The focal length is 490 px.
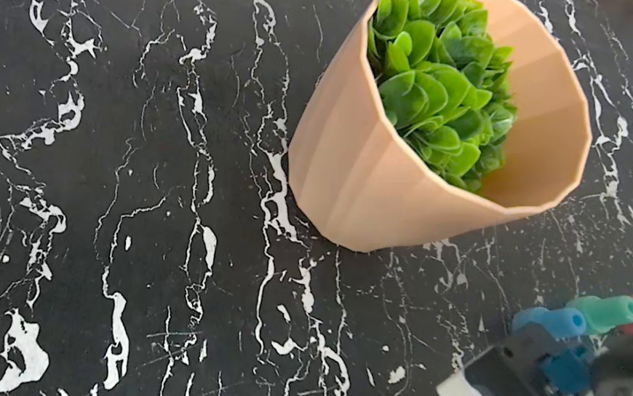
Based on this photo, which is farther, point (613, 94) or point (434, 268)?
point (613, 94)

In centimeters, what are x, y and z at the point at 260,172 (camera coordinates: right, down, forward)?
(-4.1, -1.6, 34.7)

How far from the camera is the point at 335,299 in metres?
0.340

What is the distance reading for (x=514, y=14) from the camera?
32.4 centimetres

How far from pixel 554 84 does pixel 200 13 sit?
0.232 m

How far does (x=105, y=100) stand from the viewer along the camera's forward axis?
0.309 meters

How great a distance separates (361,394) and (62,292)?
19.7cm

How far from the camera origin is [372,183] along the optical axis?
0.271 meters

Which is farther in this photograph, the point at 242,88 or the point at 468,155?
the point at 242,88

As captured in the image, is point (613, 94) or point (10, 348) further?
point (613, 94)

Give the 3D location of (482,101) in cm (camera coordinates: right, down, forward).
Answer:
(7.7, -4.4, 28.1)

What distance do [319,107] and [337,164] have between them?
36mm

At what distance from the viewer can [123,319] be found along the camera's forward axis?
26.6 centimetres

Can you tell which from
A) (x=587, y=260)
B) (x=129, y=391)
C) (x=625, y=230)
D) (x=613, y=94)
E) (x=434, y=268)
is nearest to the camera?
(x=129, y=391)

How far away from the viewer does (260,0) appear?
0.404 m

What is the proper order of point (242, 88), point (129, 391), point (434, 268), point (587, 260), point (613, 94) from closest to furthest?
point (129, 391) < point (242, 88) < point (434, 268) < point (587, 260) < point (613, 94)

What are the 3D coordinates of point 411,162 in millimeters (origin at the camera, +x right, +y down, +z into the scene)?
(39, -15, 246)

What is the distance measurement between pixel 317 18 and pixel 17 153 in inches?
10.36

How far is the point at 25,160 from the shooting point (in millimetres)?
268

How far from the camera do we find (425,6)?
284 millimetres

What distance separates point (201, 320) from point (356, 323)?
0.107 metres

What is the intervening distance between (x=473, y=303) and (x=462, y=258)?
32 millimetres

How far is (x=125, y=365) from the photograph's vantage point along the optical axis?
0.258m
